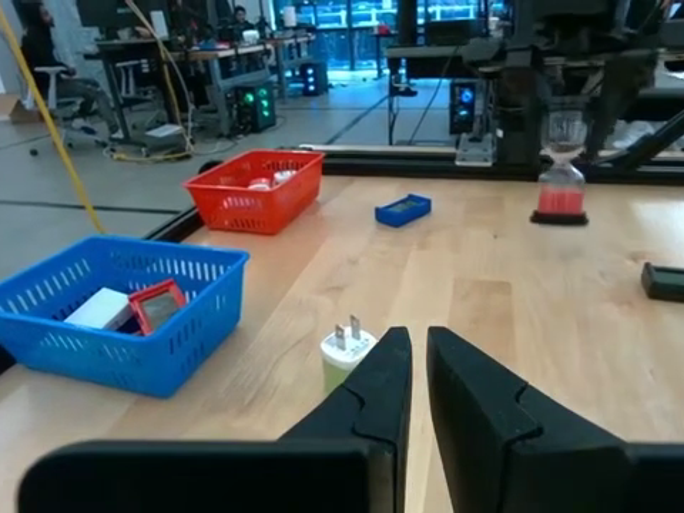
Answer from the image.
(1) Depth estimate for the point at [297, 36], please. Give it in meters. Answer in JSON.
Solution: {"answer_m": 4.47}
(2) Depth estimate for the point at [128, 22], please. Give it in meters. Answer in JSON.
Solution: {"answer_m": 3.77}
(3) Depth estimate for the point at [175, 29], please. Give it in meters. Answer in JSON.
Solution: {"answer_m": 3.87}
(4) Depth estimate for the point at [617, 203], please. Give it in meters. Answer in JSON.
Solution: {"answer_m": 0.53}
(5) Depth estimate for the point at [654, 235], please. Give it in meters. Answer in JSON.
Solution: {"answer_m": 0.45}
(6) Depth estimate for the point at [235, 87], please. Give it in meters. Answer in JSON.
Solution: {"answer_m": 4.18}
